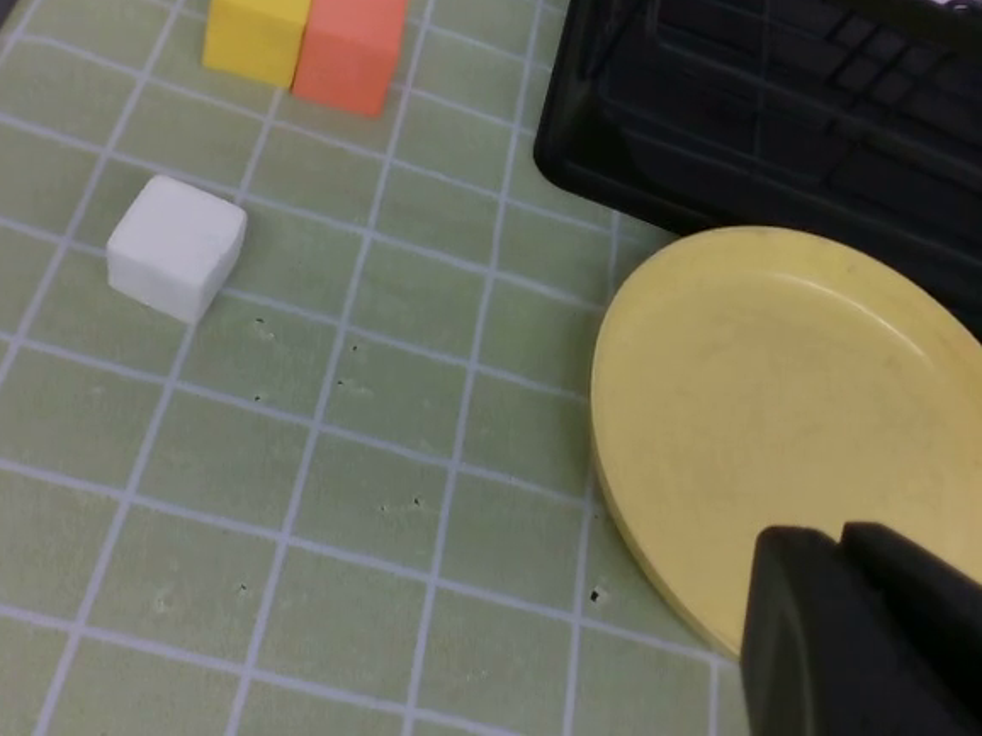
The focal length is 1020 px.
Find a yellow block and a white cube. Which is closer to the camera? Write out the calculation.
Yellow block: pixel (259, 9), depth ≈ 38.7 cm
White cube: pixel (177, 247), depth ≈ 33.5 cm
Comparison: 33.5 < 38.7
Closer: white cube
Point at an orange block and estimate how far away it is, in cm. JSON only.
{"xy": [350, 38], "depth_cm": 39.3}
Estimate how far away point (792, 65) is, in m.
0.48
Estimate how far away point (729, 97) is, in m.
0.45
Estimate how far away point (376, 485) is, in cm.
33.8
